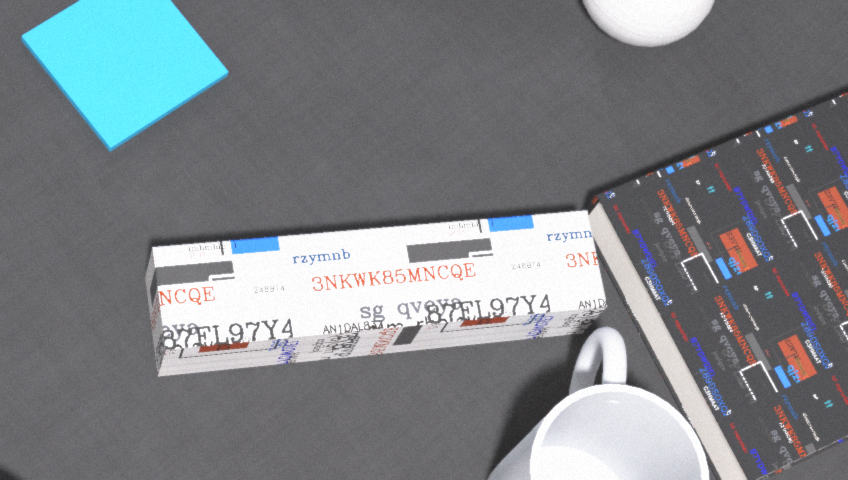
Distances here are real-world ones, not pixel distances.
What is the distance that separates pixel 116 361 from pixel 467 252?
6.28 inches

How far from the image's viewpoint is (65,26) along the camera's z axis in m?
0.906

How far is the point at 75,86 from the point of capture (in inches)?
35.30

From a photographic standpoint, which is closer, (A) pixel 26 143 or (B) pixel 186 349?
(B) pixel 186 349

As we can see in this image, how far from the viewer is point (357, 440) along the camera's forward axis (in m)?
0.871

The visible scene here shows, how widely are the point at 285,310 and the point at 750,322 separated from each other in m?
0.214

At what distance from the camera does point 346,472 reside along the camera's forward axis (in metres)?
0.865

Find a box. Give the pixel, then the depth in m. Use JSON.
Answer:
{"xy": [371, 291], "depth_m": 0.854}

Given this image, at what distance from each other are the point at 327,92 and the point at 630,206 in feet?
0.494

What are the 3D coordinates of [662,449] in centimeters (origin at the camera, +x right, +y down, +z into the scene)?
(10.0, 8.8, 83.3)

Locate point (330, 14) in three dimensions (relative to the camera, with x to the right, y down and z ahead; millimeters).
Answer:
(-44, -107, 942)

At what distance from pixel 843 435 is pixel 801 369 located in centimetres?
3.5

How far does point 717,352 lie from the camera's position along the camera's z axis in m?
0.889

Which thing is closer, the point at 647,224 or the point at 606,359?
the point at 606,359

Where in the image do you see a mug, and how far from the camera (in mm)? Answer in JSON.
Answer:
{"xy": [606, 429], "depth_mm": 853}

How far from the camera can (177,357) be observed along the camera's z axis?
83.9cm

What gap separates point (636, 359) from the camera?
0.913 metres

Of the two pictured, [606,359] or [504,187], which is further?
[504,187]

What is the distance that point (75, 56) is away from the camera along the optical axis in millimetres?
902
